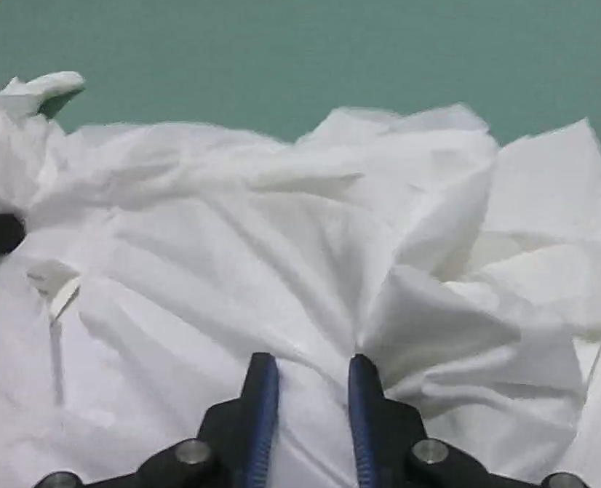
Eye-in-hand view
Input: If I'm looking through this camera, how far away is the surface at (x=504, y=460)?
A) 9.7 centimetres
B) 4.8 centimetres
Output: A
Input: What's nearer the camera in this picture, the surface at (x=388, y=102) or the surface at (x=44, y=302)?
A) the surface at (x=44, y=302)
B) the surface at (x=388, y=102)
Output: A
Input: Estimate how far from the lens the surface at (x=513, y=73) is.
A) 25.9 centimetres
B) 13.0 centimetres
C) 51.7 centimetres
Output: A
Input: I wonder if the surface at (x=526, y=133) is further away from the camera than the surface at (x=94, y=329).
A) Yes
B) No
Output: A
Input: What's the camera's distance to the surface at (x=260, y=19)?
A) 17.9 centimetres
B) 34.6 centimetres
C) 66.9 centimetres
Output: B
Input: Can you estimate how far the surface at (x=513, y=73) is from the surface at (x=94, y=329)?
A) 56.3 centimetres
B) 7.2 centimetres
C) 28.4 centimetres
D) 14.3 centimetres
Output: C
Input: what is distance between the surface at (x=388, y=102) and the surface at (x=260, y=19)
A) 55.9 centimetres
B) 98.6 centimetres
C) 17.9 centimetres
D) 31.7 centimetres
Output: C
